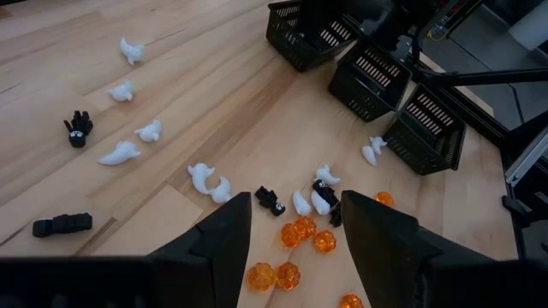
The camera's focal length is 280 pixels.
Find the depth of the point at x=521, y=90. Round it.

337 centimetres

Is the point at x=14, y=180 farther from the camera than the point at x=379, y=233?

yes

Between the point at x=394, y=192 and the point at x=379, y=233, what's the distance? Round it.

34 centimetres

